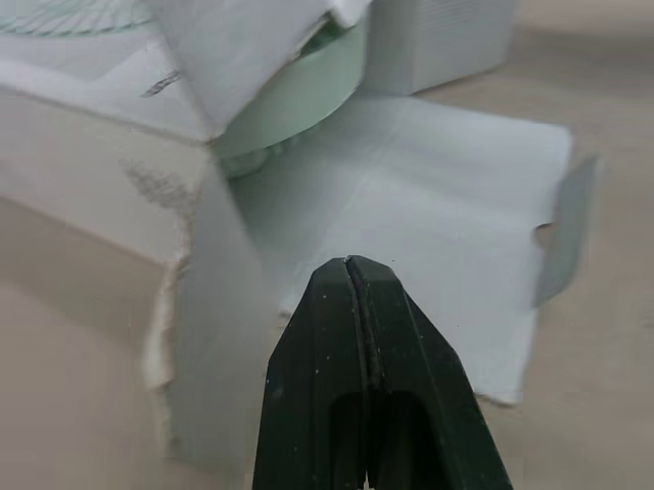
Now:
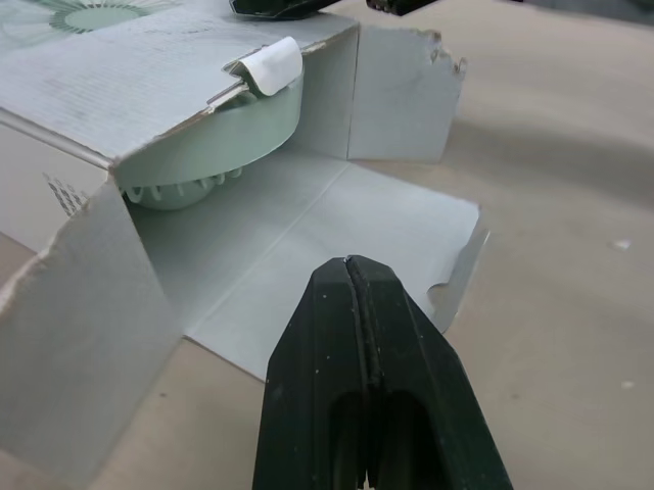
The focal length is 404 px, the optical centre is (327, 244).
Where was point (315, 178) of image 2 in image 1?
[377, 122]
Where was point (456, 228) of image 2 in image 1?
[546, 159]
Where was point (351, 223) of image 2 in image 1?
[427, 168]
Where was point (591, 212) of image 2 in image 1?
out of view
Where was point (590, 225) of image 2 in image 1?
out of view
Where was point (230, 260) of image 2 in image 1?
[307, 227]
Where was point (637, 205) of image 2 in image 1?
out of view
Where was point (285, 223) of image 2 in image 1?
[356, 177]
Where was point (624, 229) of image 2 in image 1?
out of view
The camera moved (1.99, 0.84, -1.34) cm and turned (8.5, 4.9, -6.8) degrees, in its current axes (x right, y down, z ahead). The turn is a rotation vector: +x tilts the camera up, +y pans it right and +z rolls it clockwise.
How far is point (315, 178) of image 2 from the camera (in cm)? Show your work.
Same point in image 1: (377, 122)
Lens distortion: small
Without the rotation = (377, 122) rotated by (-8.5, -4.9, 6.8) degrees = (351, 190)
Disparity in x = 351 - 315 = 36 px
Pixels from centre = 351 - 327 = 24 px
Depth = (focal length · move right - pixels from centre · move ahead) / disparity = (404 · 1.99 - 24 · (-1.34)) / 36 = (803.96 - (-32.16)) / 36 = 836.12 / 36 = 23.2 cm
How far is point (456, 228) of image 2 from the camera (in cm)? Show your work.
Same point in image 1: (546, 159)
Lens distortion: small
Without the rotation = (546, 159) rotated by (-8.5, -4.9, 6.8) degrees = (505, 245)
Disparity in x = 505 - 456 = 49 px
Pixels from centre = 505 - 327 = 178 px
Depth = (focal length · move right - pixels from centre · move ahead) / disparity = (404 · 1.99 - 178 · (-1.34)) / 49 = (803.96 - (-238.52)) / 49 = 1042.48 / 49 = 21.3 cm
